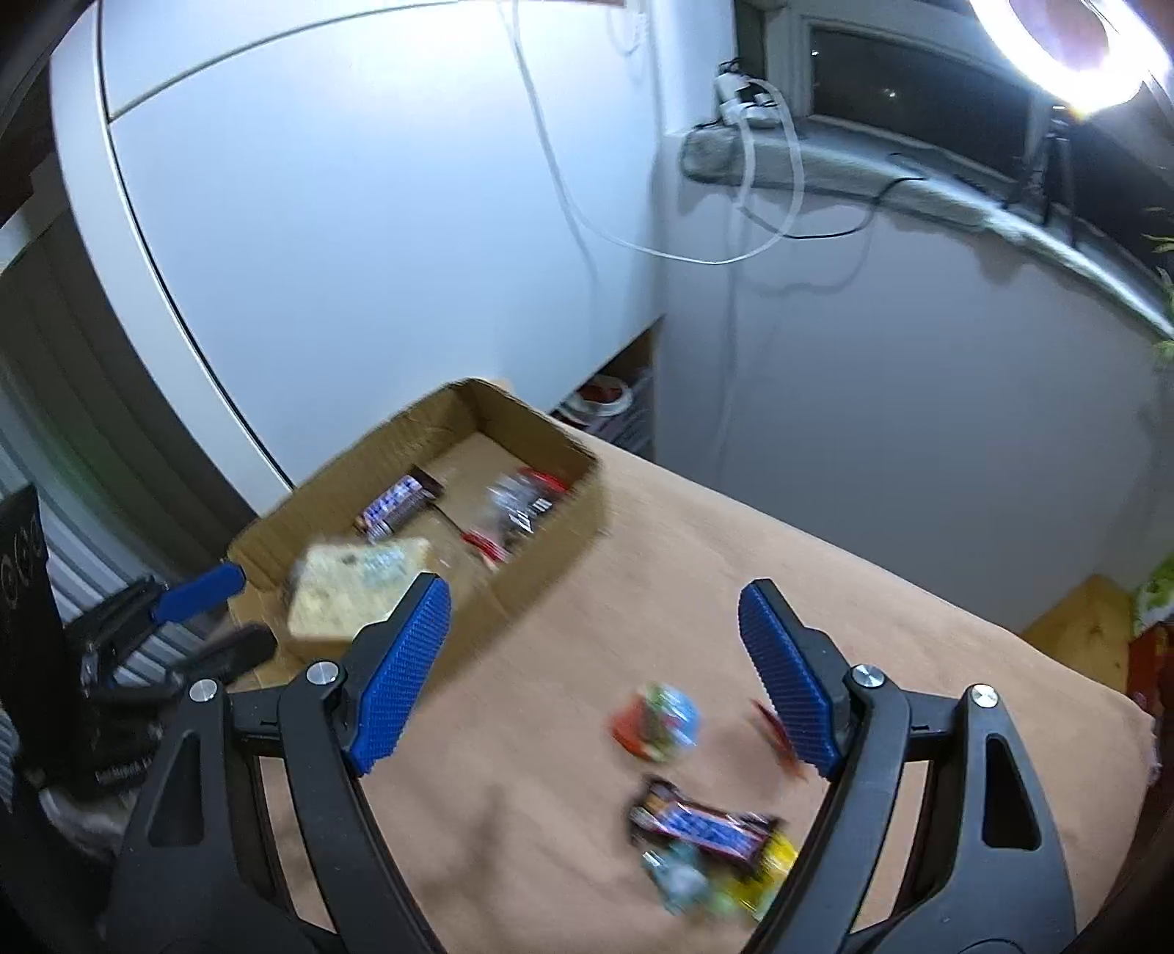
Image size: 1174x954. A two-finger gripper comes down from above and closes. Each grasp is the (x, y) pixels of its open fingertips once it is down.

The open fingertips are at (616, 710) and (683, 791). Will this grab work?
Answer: No

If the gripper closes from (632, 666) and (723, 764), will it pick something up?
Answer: Yes

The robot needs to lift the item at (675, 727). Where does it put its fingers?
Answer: [[609, 716], [710, 737]]

